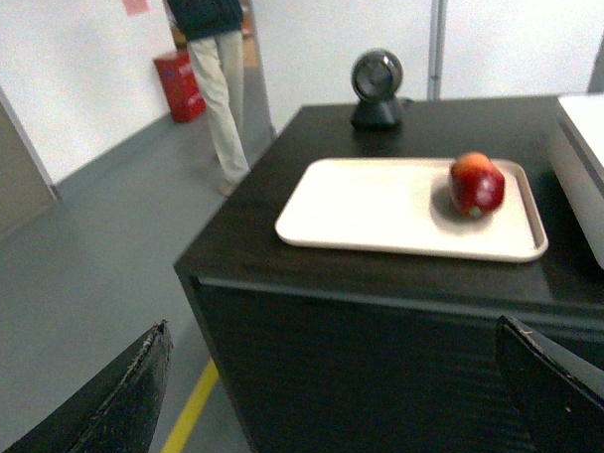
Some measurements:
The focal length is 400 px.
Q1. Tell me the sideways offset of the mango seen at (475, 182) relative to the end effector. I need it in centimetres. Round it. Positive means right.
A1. +20

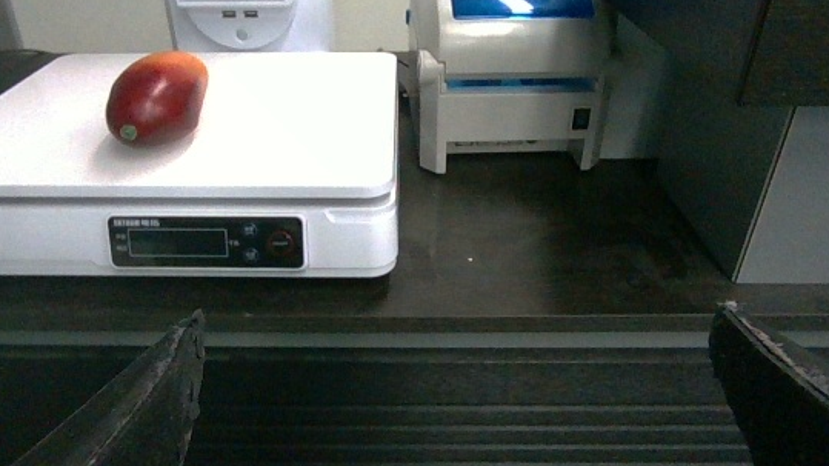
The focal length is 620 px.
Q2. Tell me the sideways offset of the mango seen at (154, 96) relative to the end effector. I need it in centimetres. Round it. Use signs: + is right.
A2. -17

